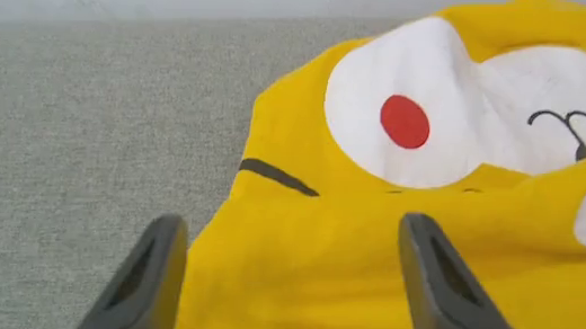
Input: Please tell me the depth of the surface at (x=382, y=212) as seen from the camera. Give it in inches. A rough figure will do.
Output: 7in
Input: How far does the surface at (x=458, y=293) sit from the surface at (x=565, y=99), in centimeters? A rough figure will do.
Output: 21cm
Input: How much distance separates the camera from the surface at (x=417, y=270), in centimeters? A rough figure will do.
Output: 9cm
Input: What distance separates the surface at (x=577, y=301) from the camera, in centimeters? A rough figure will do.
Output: 17cm
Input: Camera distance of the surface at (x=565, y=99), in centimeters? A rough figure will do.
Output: 26cm
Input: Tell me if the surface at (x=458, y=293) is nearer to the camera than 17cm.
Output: Yes
